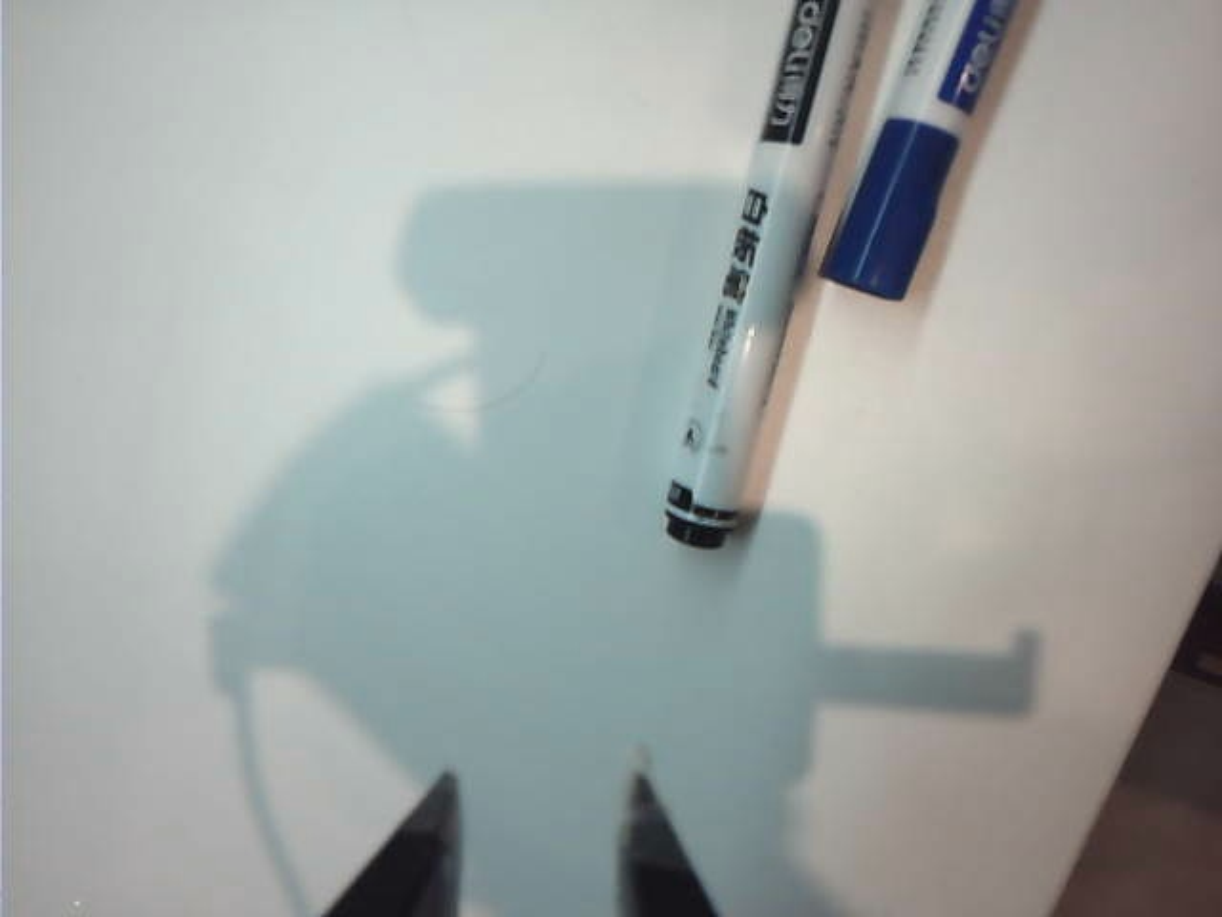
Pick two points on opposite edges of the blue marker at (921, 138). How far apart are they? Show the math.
Physical span ~ 1.4 cm
Edge pixels: (884, 124), (955, 152)
Span in pixels = sqrt((955 - 884)**2 + (152 - 124)**2) = 76 px
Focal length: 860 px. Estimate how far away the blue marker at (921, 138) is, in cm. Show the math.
Depth = focal length * physical span / span in pixels = 860 * 1.4 / 76 = 15.8 cm
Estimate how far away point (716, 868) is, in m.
0.204
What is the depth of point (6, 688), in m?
0.228
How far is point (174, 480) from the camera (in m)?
0.209
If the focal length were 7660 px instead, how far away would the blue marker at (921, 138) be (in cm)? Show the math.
Depth = focal length * physical span / span in pixels = 7660 * 1.4 / 76 = 141.1 cm
